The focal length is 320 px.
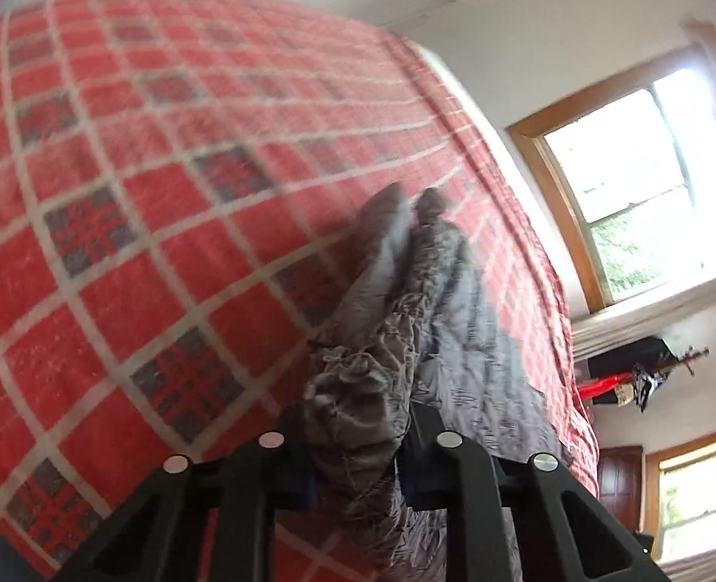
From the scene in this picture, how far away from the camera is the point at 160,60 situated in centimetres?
16.4

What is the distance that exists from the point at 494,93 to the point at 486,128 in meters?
0.82

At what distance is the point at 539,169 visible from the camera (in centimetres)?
162.0

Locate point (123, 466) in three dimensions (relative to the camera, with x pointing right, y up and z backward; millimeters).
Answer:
(-98, -72, -90)

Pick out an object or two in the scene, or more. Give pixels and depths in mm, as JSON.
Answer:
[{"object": "blanket", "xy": [125, 202], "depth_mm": 128}]

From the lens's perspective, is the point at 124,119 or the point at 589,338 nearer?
the point at 124,119

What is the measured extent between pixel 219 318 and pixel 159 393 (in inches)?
1.93

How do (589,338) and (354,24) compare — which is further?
(589,338)

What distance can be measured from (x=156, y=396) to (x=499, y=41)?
2.05 metres

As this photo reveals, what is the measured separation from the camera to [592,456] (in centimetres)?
59.1

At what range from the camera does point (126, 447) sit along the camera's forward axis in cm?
9.5

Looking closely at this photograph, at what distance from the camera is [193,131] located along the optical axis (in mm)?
171

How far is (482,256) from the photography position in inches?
17.05

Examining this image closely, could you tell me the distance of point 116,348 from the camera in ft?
0.35

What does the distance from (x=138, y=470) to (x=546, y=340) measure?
2.183 feet

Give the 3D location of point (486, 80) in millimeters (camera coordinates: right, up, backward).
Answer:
(736, 1218, -1438)

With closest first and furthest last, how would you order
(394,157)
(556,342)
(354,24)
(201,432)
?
1. (201,432)
2. (394,157)
3. (354,24)
4. (556,342)

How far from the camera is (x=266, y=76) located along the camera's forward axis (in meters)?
0.24
